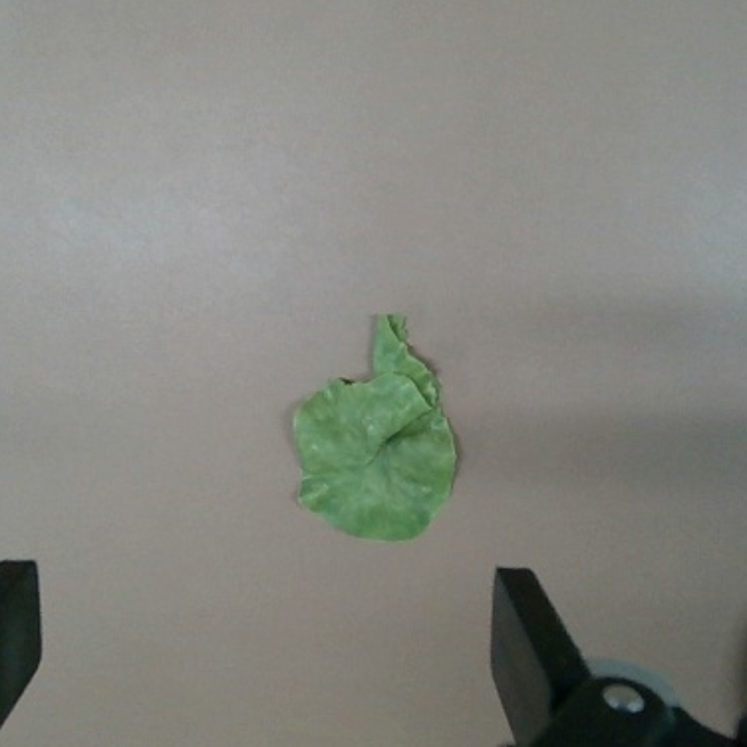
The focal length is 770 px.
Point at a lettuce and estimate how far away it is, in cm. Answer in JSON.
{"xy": [374, 455], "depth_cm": 49.2}
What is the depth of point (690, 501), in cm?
48.1
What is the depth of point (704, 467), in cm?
47.9
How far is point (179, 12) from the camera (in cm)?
49.6
